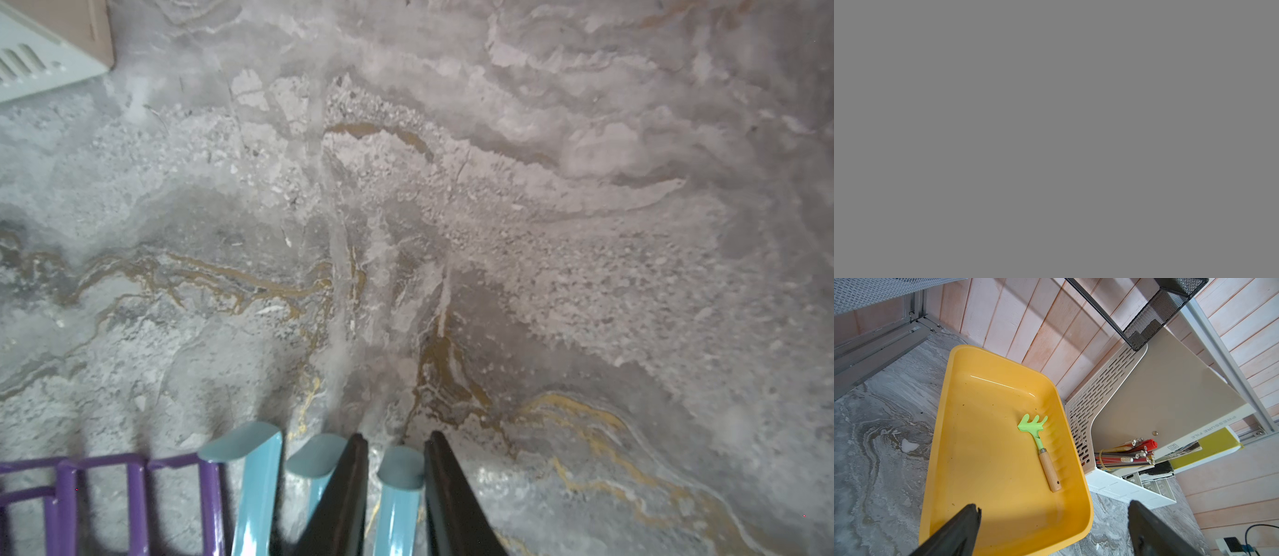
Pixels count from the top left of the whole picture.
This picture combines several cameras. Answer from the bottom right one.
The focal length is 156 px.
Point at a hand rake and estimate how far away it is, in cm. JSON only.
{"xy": [1039, 446], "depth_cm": 35.6}
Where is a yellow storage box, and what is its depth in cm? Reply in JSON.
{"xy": [982, 434], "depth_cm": 30.4}
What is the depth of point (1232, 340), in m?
0.43
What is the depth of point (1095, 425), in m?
0.39
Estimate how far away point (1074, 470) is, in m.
0.32
